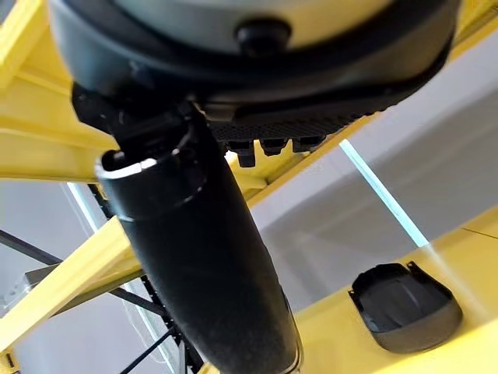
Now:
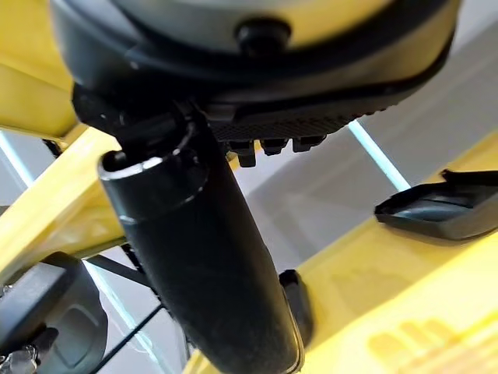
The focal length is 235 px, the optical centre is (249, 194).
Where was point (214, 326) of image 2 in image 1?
on the gripper
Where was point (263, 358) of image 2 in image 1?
on the gripper
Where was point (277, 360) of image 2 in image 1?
on the gripper
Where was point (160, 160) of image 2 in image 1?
on the gripper
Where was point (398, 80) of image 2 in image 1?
on the gripper
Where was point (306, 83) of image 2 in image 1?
on the gripper
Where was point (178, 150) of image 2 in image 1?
on the gripper
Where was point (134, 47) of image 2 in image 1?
on the gripper
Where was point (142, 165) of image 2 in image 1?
on the gripper
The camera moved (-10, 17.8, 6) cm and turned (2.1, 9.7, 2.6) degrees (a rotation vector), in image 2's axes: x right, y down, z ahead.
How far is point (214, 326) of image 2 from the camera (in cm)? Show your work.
Same point in image 1: it moves with the camera, so can't triangulate
Estimated depth ≈ 7.1 cm
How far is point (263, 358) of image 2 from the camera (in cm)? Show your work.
Same point in image 1: it moves with the camera, so can't triangulate
Estimated depth ≈ 8.1 cm
